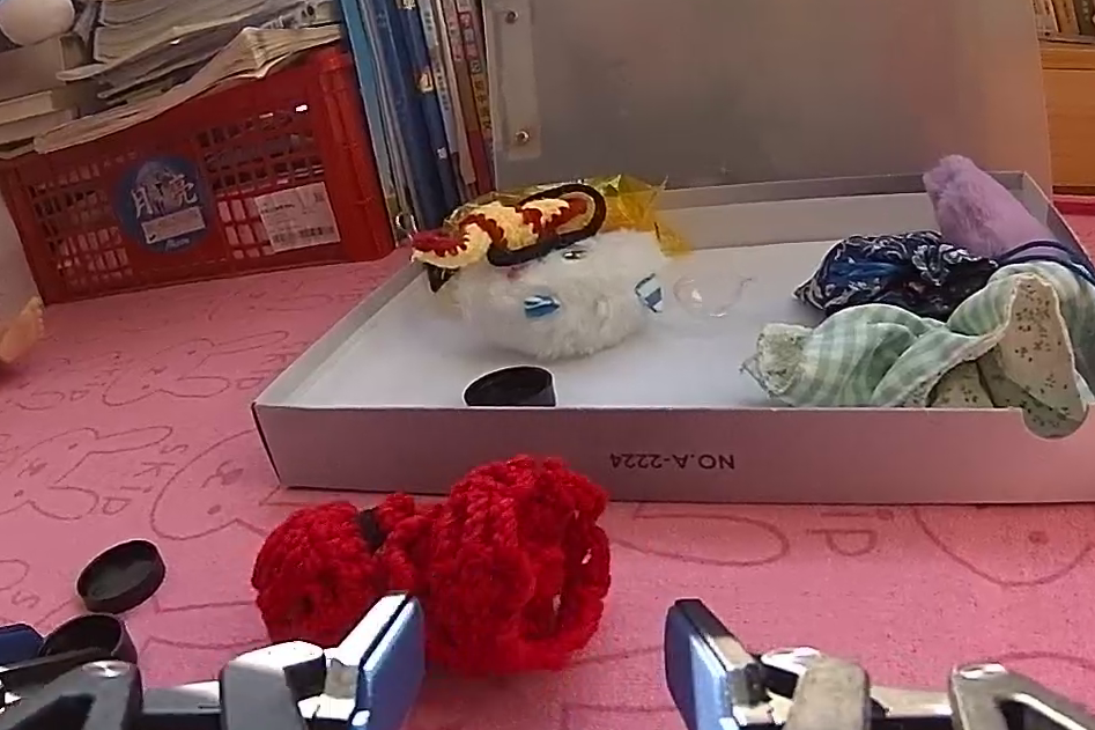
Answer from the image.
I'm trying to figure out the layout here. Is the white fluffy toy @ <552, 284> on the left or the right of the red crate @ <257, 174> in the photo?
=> right
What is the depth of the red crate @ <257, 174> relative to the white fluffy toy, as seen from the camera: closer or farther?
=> farther
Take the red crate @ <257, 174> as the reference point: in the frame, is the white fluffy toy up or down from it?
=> down
